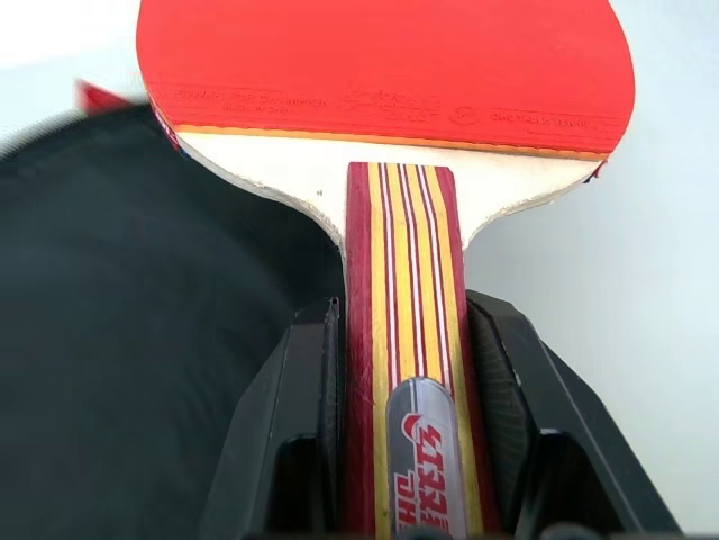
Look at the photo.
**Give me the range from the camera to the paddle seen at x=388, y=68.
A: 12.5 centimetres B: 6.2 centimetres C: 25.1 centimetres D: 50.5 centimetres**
A

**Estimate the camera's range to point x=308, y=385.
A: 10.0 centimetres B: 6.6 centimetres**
B

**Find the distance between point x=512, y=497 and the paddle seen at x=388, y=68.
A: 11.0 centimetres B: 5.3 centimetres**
A

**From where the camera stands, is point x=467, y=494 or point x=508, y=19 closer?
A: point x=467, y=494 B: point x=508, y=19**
A

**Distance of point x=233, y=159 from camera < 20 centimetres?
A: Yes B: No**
A

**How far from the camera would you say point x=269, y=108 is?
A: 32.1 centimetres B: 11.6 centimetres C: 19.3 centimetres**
B

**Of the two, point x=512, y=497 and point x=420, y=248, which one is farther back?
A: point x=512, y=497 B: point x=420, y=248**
B

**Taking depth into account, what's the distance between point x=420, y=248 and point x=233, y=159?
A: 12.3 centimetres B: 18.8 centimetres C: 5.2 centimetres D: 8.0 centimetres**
C

